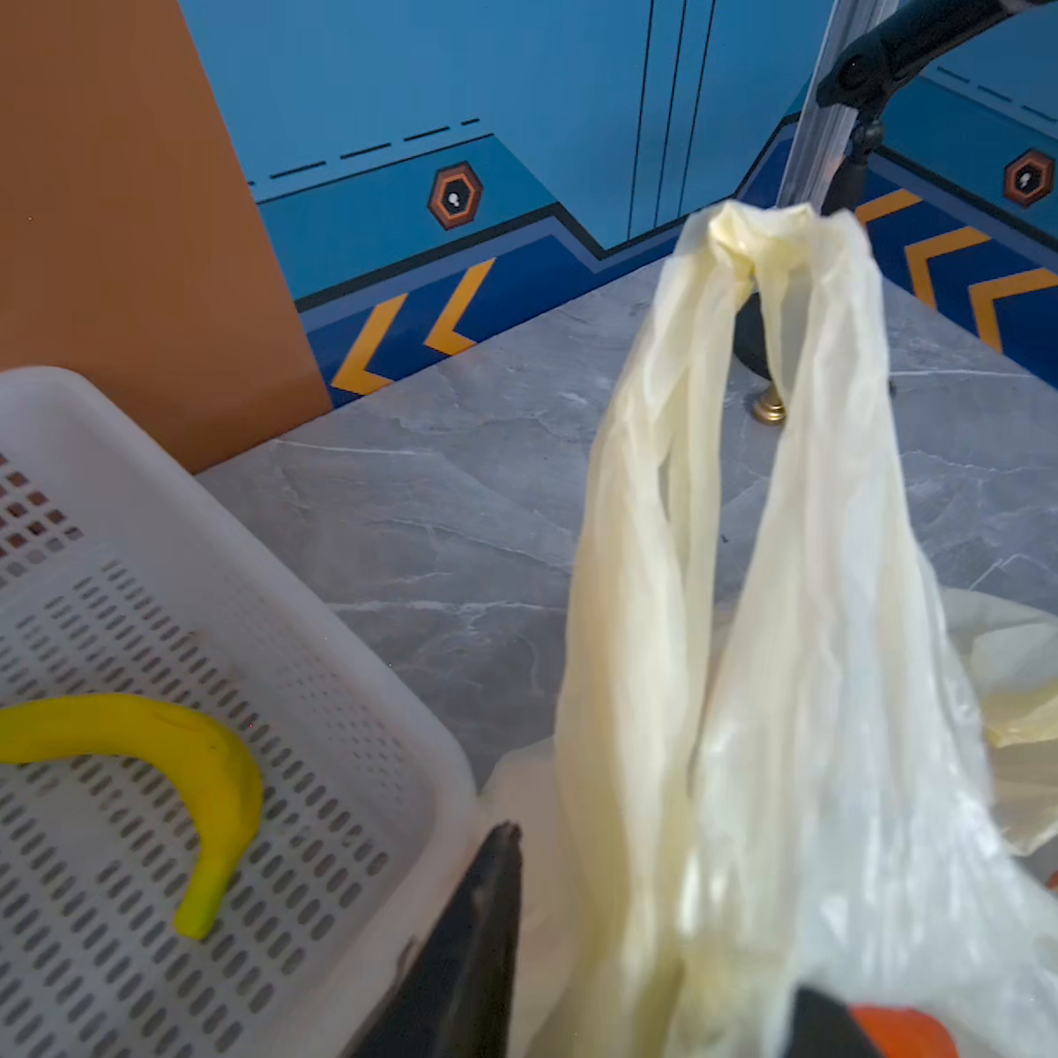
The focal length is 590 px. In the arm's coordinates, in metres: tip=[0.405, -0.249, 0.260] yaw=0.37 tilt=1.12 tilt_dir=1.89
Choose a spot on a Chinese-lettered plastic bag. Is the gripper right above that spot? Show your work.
Chinese-lettered plastic bag: pixel (773, 846)
Where the gripper would land: (568, 953)
Error right in the image: about 0.021 m
Error up in the image: about -0.002 m
Image right, in the arm's axes = (cos(yaw), sin(yaw)) = (cos(0.37), sin(0.37)) = (0.932, 0.362)
Image up, in the arm's axes = (-sin(yaw), cos(yaw)) = (-0.362, 0.932)
Move = error right * image right + error up * image up = 0.021 * (0.932, 0.362) + (-0.002) * (-0.362, 0.932) = (0.020, 0.006) m
Target = tip + move = (0.405, -0.249) + (0.020, 0.006) = (0.425, -0.243) m
Length of the move = sqrt(0.020^2 + 0.006^2) = 0.021 m
Lined up (within 0.02 m)? 0.021 >= 0.02, so no
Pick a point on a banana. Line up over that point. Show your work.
Banana: pixel (121, 725)
Where the gripper would land: (568, 953)
Error right in the image: about -0.223 m
Error up in the image: about 0.082 m
Image right, in the arm's axes = (cos(yaw), sin(yaw)) = (cos(0.37), sin(0.37)) = (0.932, 0.362)
Image up, in the arm's axes = (-sin(yaw), cos(yaw)) = (-0.362, 0.932)
Move = error right * image right + error up * image up = -0.223 * (0.932, 0.362) + 0.082 * (-0.362, 0.932) = (-0.238, -0.004) m
Target = tip + move = (0.405, -0.249) + (-0.238, -0.004) = (0.167, -0.253) m
Length of the move = sqrt((-0.238)^2 + (-0.004)^2) = 0.238 m
Lined up already (within 0.02 m)? 0.238 >= 0.02, so no
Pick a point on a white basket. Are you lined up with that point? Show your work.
White basket: pixel (15, 560)
Where the gripper would land: (568, 953)
Error right in the image: about -0.330 m
Error up in the image: about 0.173 m
Image right, in the arm's axes = (cos(yaw), sin(yaw)) = (cos(0.37), sin(0.37)) = (0.932, 0.362)
Image up, in the arm's axes = (-sin(yaw), cos(yaw)) = (-0.362, 0.932)
Move = error right * image right + error up * image up = -0.330 * (0.932, 0.362) + 0.173 * (-0.362, 0.932) = (-0.370, 0.042) m
Target = tip + move = (0.405, -0.249) + (-0.370, 0.042) = (0.035, -0.207) m
Length of the move = sqrt((-0.370)^2 + 0.042^2) = 0.372 m
Lined up (within 0.02 m)? 0.372 >= 0.02, so no
